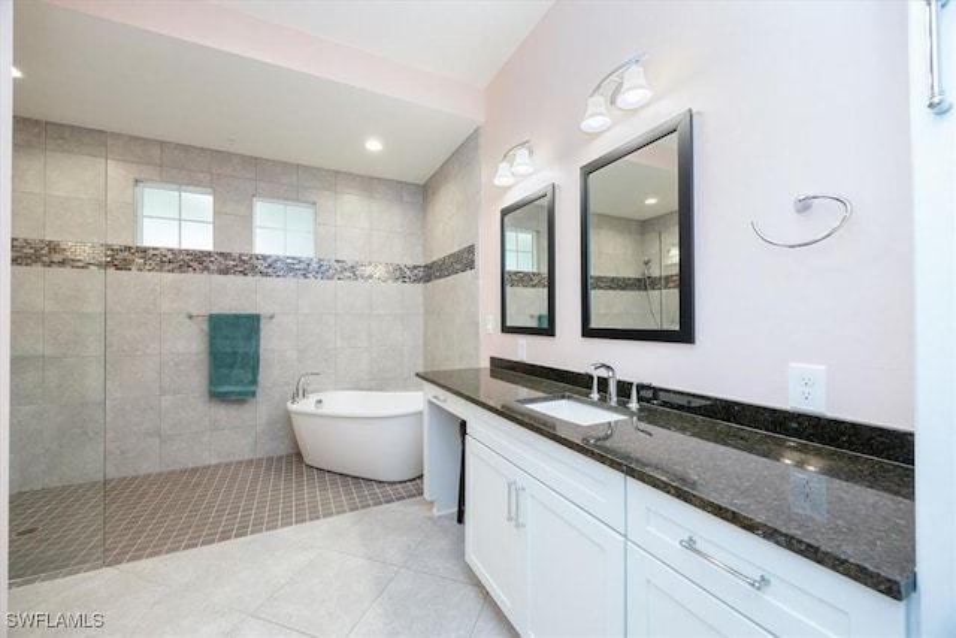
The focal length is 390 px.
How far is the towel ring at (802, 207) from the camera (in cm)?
101.9
